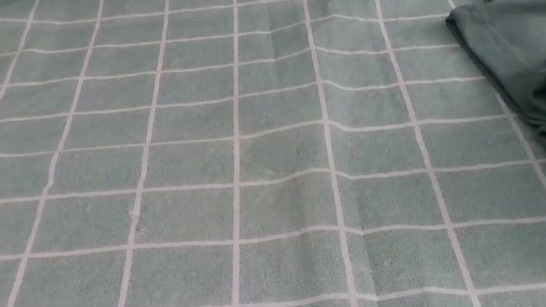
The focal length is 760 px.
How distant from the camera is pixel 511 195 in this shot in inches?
13.52

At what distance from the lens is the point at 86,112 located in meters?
0.43

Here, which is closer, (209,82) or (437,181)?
(437,181)

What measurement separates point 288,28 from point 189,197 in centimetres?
17.4

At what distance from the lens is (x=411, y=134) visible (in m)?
0.39

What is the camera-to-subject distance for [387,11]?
1.642ft

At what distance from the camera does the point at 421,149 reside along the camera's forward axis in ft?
1.24

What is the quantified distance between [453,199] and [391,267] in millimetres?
53

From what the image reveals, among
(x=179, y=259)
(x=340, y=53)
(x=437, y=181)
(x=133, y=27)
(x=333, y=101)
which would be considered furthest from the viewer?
(x=133, y=27)

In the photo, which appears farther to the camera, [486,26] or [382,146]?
[486,26]

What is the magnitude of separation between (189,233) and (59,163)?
0.305 ft

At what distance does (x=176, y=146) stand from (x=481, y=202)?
6.06 inches

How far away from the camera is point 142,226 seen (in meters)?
0.34

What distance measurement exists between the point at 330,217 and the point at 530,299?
0.09 m

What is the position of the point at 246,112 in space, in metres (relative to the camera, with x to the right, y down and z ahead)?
(-0.015, -0.022, 0.413)

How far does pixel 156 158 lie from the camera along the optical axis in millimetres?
384

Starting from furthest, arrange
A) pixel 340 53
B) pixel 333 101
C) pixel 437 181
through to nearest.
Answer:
1. pixel 340 53
2. pixel 333 101
3. pixel 437 181

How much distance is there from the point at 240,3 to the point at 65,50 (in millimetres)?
123

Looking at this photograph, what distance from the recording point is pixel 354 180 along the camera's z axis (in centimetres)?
36.1

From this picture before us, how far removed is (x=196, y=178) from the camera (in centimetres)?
36.9

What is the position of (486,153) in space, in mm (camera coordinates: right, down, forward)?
(102, 0, 370)

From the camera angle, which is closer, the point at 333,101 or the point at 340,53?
the point at 333,101

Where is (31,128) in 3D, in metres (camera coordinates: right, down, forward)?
(-0.134, -0.014, 0.417)
